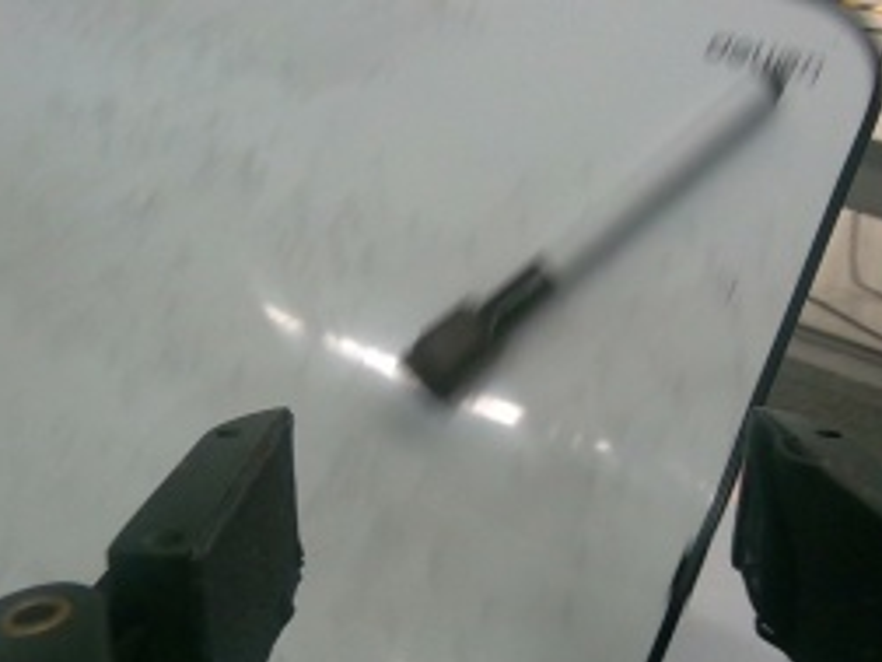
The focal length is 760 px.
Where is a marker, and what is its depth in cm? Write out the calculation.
Pixel: (460, 341)
Opposite edges: (421, 377), (765, 74)
Size in pixels = √((765 - 421)² + (377 - 74)²) = 458 px
True size ≈ 12.1 cm
Depth = focal length × true size / size in pixels = 760 × 12.1 / 458 = 20.1 cm
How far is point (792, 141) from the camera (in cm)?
19.4
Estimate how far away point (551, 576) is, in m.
0.189
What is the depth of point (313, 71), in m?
0.231
